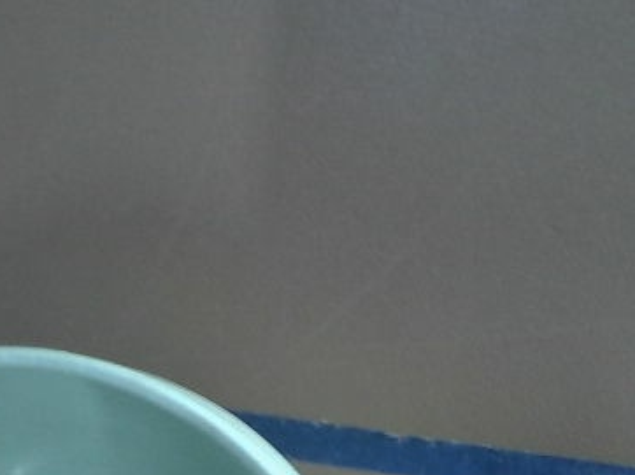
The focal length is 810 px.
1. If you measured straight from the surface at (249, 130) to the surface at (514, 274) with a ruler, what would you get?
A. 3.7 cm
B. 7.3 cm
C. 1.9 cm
B
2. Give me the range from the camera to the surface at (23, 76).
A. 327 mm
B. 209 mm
B
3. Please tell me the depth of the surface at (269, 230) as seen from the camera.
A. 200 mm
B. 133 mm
A
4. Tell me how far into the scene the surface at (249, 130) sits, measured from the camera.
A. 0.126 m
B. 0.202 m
B
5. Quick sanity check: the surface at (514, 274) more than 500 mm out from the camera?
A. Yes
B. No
B
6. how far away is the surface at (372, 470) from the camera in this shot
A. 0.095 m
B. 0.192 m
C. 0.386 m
B
